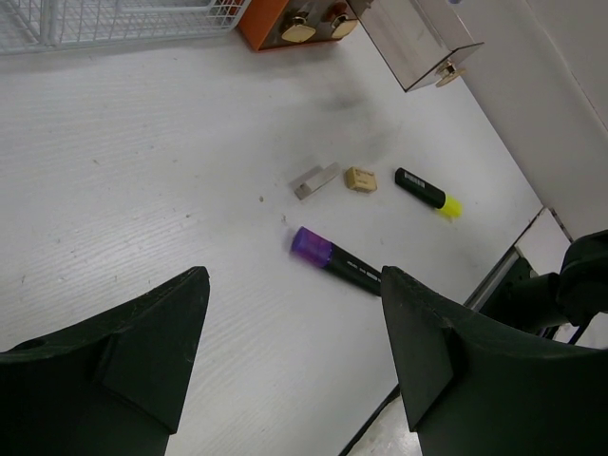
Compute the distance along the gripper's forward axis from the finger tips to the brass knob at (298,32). 33.6cm
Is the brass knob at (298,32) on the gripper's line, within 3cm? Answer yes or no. No
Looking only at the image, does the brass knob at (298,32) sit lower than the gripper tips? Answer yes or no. No
